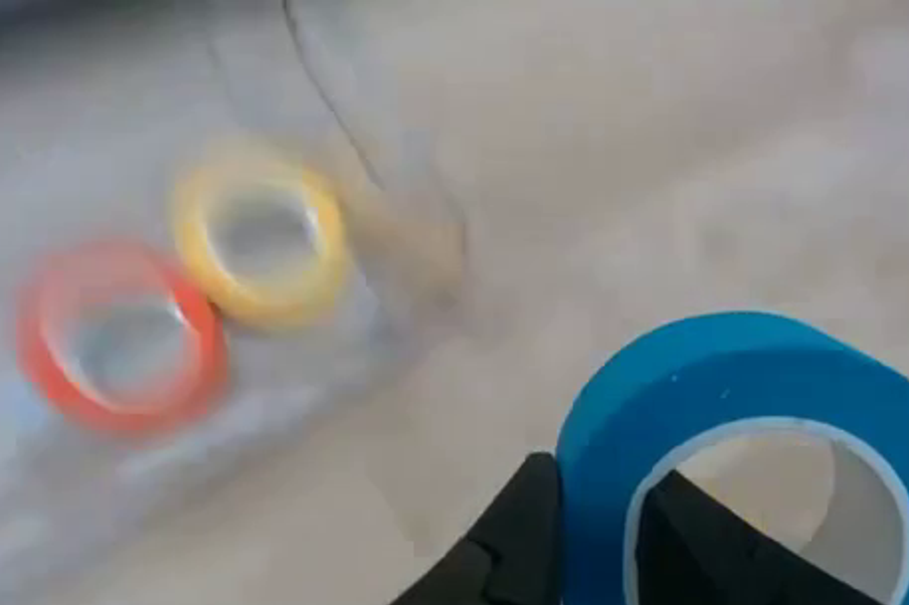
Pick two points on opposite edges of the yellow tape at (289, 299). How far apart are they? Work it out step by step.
Physical size ≈ 5.8 cm
Edge pixels: (181, 259), (343, 227)
Size in the image = √((343 − 181)² + (259 − 227)²) = 165 px
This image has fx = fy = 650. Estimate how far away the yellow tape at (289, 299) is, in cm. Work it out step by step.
Distance = focal length × physical size ÷ size in the image = 650 × 5.8 ÷ 165 = 22.8 cm
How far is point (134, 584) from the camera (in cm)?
23.5
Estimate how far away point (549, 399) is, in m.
0.294
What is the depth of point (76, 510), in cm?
23.2
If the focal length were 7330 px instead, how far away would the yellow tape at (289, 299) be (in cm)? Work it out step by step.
Distance = focal length × physical size ÷ size in the image = 7330 × 5.8 ÷ 165 = 257.7 cm
